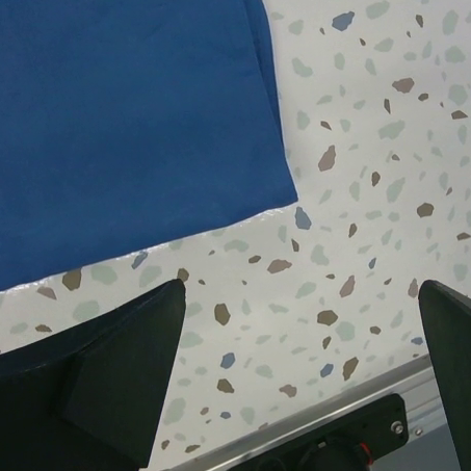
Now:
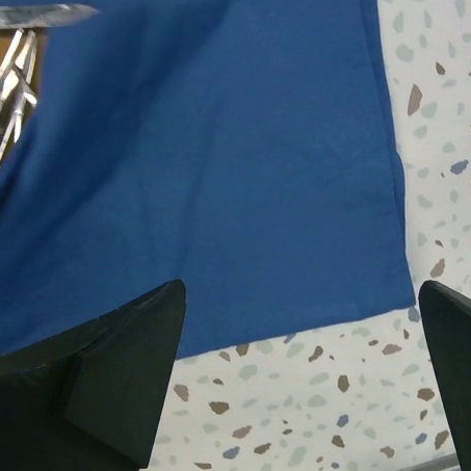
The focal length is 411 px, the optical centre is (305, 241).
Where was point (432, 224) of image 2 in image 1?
[314, 99]
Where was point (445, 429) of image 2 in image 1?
[354, 357]
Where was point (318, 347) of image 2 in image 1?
[182, 271]
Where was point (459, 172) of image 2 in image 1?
[343, 27]
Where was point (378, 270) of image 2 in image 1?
[244, 155]
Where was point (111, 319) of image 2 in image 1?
on the gripper
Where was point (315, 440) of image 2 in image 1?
[195, 388]
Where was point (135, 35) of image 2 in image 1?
out of view
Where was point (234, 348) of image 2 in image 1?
[59, 280]
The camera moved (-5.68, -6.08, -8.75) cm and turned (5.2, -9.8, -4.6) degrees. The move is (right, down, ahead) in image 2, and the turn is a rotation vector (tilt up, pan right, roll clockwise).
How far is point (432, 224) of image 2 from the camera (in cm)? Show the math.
Same point in image 1: (314, 99)
Lens distortion: small
Corrected for the turn = (314, 99) rotated by (-5.2, 9.8, 4.6) degrees = (394, 141)
Shift in y = 141 - 224 = -83 px
Pixels from centre = 141 - 241 = -100 px
Depth = (focal length * move down - pixels from centre * move ahead) / shift = (411 * (-6.08) - (-100) * (-8.75)) / (-83) = (-2498.88 - 875) / (-83) = -3373.88 / (-83) = 40.6 cm
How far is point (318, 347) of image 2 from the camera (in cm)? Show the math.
Same point in image 1: (182, 271)
Lens distortion: small
Corrected for the turn = (182, 271) rotated by (-5.2, 9.8, 4.6) degrees = (251, 300)
Shift in x = 251 - 318 = -67 px
Pixels from centre = 251 - 305 = -54 px
Depth = (focal length * move right - pixels from centre * move ahead) / shift = (411 * (-5.68) - (-54) * (-8.75)) / (-67) = (-2334.48 - 472.5) / (-67) = -2806.98 / (-67) = 41.9 cm
